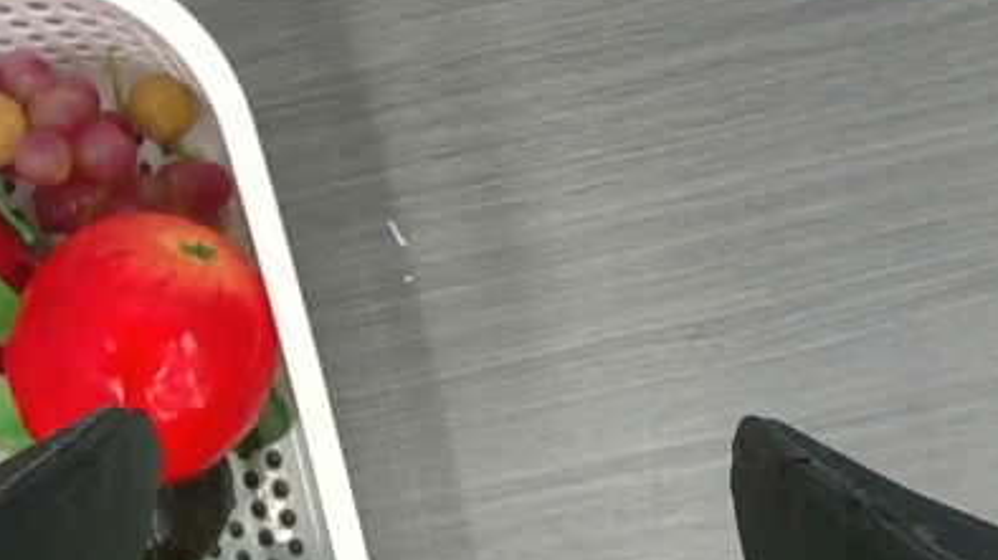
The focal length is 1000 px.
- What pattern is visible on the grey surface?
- Fine, streaky wood-grain lines
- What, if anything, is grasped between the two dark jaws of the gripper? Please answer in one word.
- Nothing
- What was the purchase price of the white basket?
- The price of the basket cannot be determined from the photo.
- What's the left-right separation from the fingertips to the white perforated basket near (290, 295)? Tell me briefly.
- 4.7 centimetres left, more or less.
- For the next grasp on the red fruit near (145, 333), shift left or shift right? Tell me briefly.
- Left for the red fruit near (145, 333).
